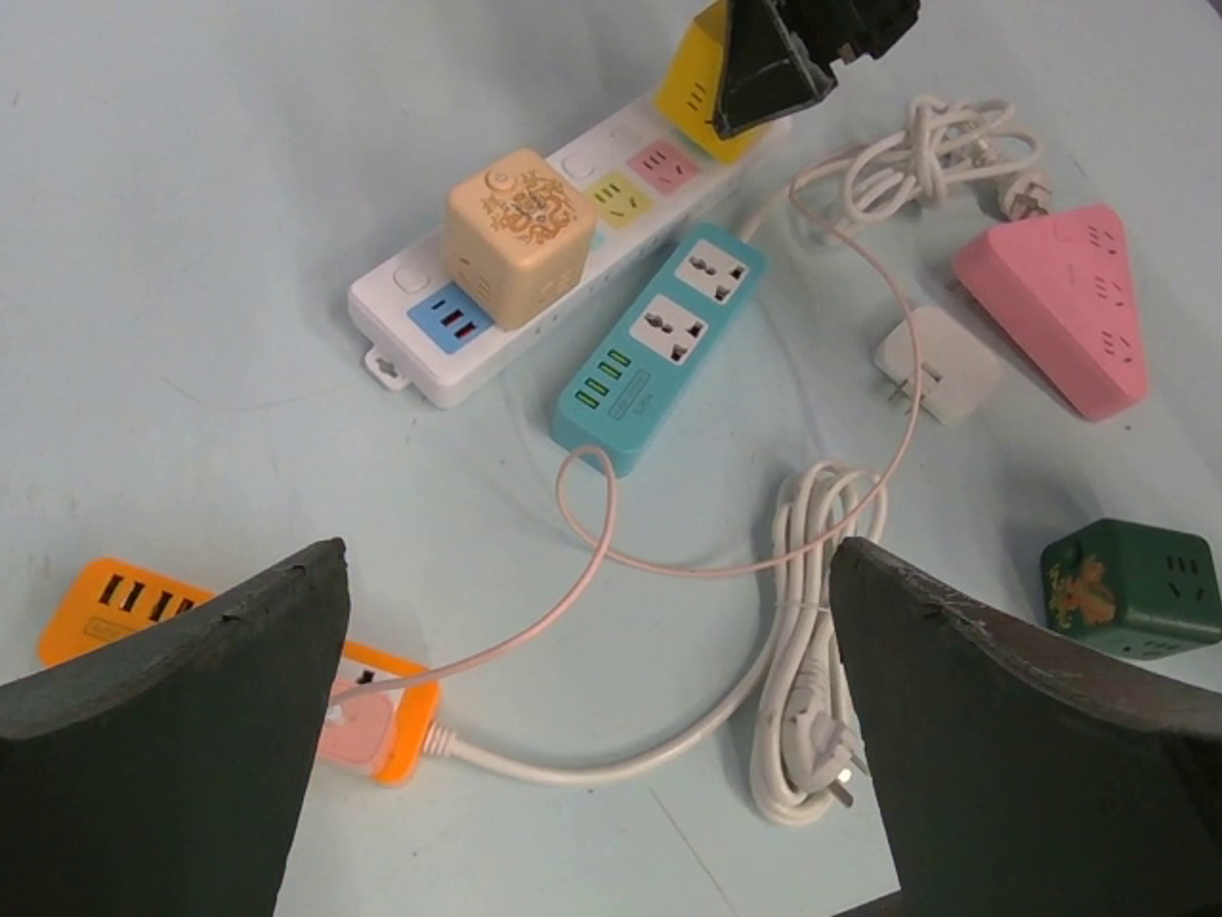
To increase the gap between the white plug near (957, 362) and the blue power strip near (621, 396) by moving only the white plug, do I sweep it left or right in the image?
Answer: right
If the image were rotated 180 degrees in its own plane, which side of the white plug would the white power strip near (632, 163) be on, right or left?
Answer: right
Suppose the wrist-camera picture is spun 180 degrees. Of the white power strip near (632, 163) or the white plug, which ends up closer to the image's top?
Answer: the white plug
